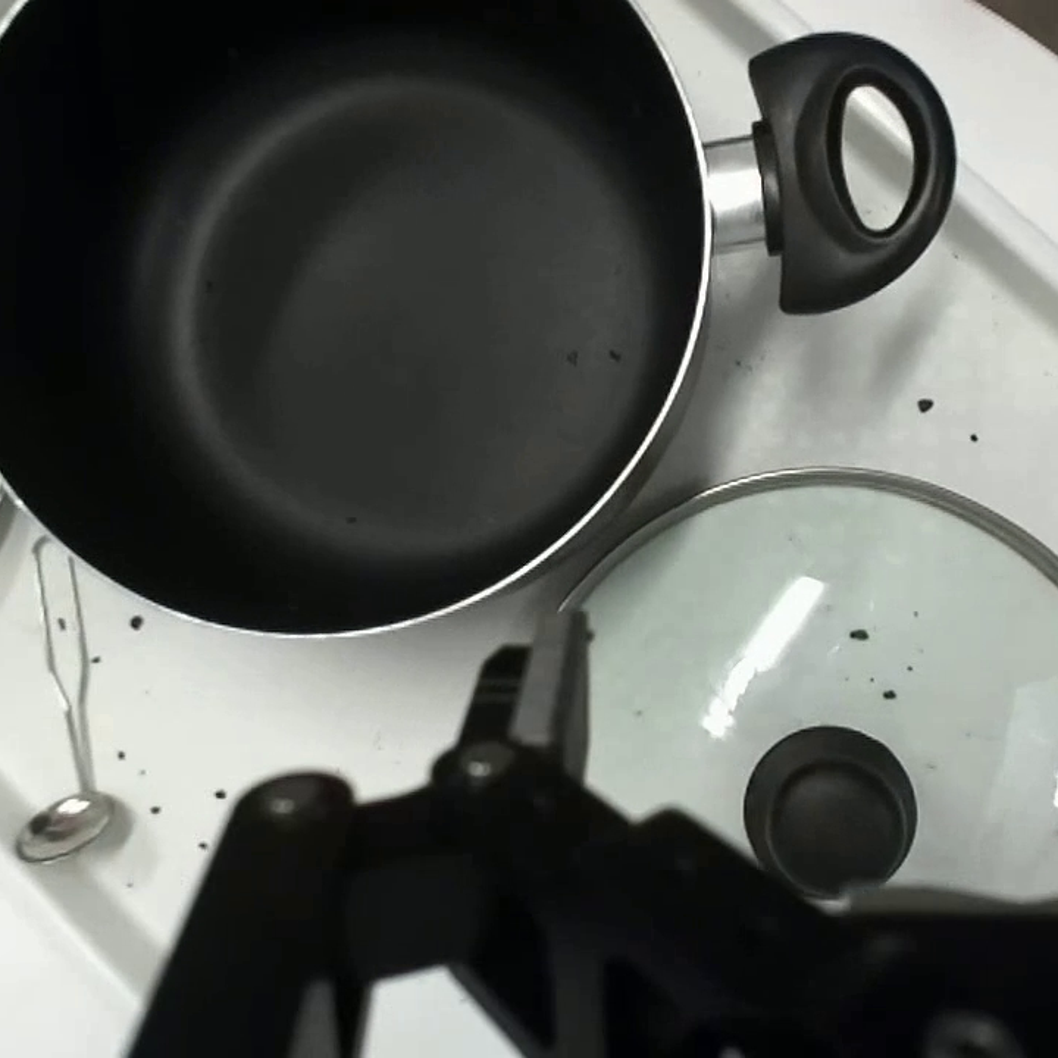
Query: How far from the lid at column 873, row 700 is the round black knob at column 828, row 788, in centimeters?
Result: I get 6.1 cm.
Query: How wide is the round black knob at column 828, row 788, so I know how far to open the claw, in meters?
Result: It measures about 0.058 m.
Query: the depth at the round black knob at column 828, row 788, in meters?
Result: Estimated at 0.365 m.
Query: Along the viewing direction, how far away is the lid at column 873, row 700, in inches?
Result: It's 16.4 in away.
